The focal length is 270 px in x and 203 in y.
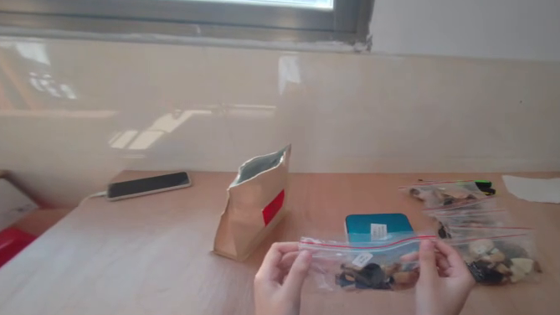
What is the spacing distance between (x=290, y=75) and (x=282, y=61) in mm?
79

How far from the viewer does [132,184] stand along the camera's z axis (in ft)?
2.408

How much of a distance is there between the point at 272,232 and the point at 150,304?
0.225 metres

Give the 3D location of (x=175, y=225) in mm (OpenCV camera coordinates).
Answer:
(-201, 184, 579)

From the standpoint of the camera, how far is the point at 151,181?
747 millimetres

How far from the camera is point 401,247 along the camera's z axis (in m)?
0.267

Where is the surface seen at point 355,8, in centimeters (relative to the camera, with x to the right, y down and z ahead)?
(13.8, -34.5, 51.2)

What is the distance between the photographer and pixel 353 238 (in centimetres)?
45.5

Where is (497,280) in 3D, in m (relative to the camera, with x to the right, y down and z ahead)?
(0.344, 0.261, 0.328)

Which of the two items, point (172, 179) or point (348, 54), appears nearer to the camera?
point (348, 54)

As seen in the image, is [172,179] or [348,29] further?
[172,179]

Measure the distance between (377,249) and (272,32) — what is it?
21.11 inches

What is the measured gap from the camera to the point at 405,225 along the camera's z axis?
1.523 ft

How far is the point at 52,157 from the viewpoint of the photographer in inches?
67.70

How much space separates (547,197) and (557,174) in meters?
0.135

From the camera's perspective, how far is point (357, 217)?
0.502 meters

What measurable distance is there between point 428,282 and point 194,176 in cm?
63.3

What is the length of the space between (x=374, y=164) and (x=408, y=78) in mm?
271

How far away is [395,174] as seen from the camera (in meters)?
0.679

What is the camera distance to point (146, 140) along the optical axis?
241.9cm
